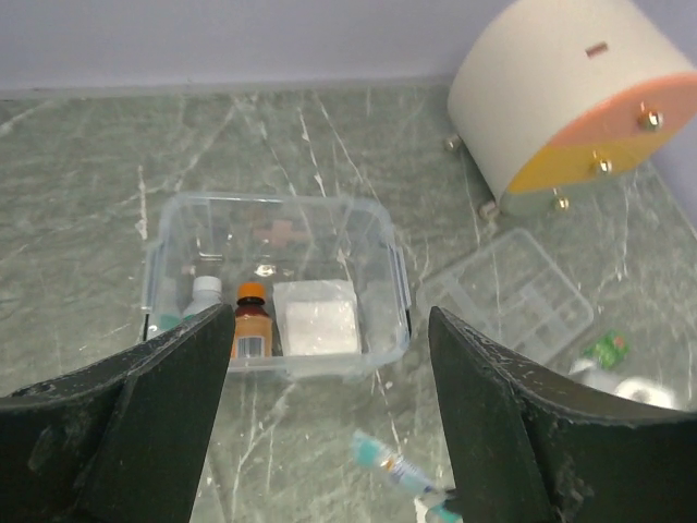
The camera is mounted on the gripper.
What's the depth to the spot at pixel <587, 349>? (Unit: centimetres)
In this image, the depth of the spot at pixel <587, 349> is roughly 55.0 centimetres.
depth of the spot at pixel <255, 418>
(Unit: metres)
The spot at pixel <255, 418> lies at roughly 0.432 metres from the camera.
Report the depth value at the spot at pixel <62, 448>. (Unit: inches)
The spot at pixel <62, 448> appears at a camera distance of 2.4 inches.
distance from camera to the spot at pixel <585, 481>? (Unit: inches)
The spot at pixel <585, 481> has a depth from the camera of 2.2 inches.
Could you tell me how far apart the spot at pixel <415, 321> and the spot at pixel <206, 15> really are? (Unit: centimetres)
The direct distance between the spot at pixel <415, 321> and the spot at pixel <206, 15> works out to 46.0 centimetres.
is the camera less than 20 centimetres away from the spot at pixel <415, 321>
no
